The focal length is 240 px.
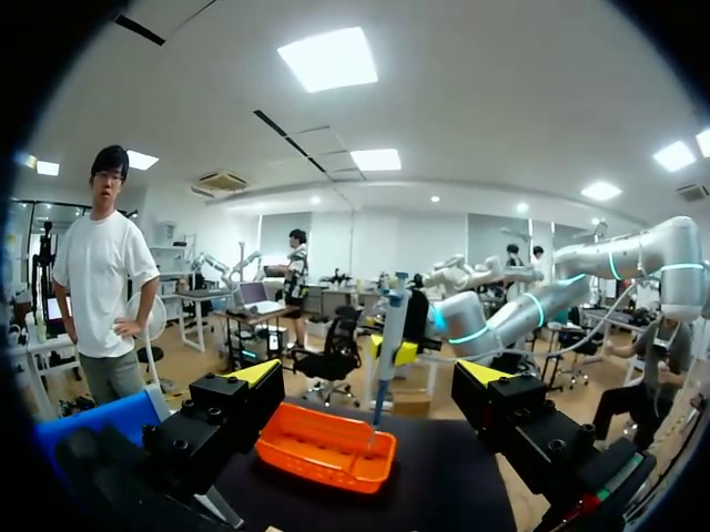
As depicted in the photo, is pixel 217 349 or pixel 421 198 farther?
pixel 421 198

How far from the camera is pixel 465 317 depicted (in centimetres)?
47.9

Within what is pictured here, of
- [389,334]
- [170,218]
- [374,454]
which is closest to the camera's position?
[389,334]

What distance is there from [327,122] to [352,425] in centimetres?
247.4

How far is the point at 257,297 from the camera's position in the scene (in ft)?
7.16

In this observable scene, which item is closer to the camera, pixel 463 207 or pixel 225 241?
pixel 463 207

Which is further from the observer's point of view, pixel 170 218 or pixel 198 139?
pixel 170 218

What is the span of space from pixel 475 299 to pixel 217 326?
14.169 feet

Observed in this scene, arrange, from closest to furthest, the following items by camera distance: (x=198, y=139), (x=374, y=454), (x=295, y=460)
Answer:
(x=295, y=460)
(x=374, y=454)
(x=198, y=139)

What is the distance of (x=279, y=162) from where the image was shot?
9.505 ft

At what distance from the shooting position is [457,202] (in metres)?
4.18

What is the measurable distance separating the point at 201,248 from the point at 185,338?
2.36m

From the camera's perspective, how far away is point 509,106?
136.1 cm

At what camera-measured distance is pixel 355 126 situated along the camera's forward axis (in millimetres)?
2092

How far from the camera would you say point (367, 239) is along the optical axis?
17.314ft

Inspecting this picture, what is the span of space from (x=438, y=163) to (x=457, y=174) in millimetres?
490

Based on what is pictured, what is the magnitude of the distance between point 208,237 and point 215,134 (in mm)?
3270

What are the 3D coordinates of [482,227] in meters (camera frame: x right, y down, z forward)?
(2.619, -1.126, 4.809)

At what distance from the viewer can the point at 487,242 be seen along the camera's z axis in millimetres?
4778

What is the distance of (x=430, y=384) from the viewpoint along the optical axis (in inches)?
65.40

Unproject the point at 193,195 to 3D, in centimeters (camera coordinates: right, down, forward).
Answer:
(-368.5, -174.8, 380.8)

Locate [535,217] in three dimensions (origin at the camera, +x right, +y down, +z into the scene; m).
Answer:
(3.900, -1.379, 4.301)

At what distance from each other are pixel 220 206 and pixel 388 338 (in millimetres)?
5617
